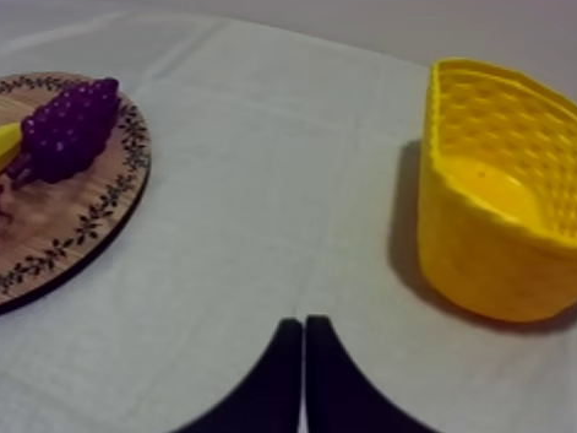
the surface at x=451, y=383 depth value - 28.8 cm
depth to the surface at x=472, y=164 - 45.0 cm
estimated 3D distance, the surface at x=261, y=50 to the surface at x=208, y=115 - 15.7 cm
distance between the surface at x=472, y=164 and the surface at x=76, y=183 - 36.7 cm
